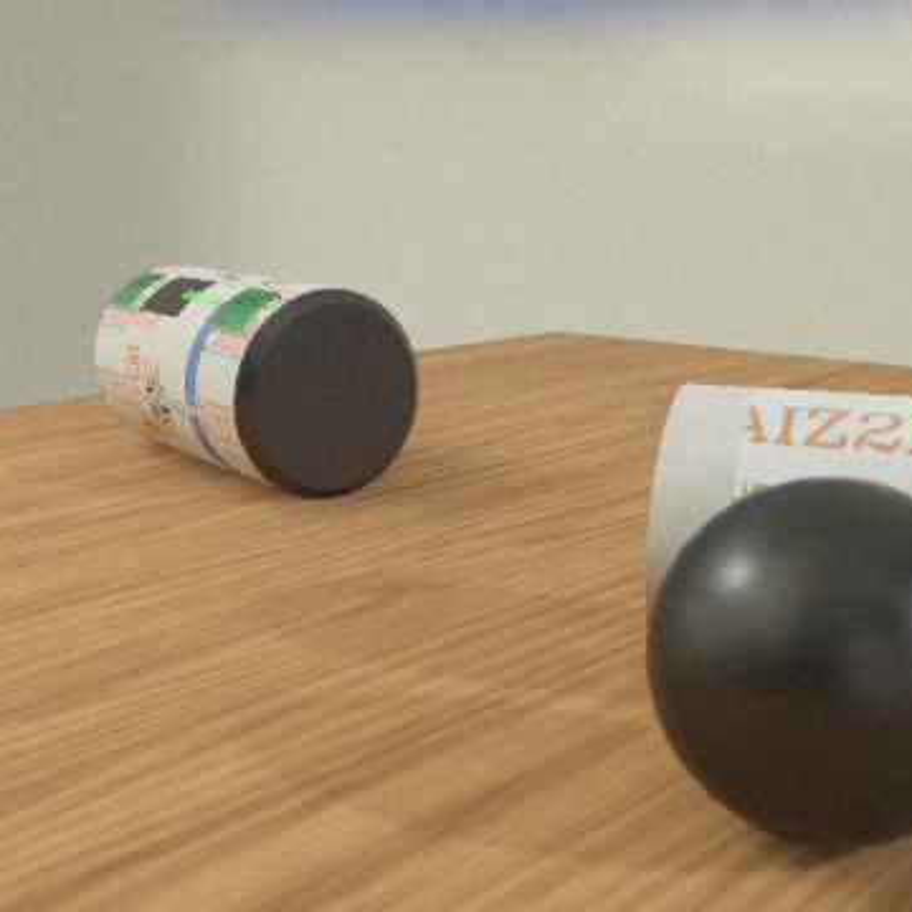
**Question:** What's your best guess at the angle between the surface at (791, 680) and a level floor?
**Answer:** 77 degrees

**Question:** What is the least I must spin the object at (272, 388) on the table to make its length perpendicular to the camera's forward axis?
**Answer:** 55 degrees

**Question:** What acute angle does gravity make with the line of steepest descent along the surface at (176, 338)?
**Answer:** 26 degrees

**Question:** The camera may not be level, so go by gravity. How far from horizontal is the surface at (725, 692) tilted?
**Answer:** 89 degrees

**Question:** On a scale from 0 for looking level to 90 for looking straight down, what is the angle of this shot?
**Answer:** 12 degrees

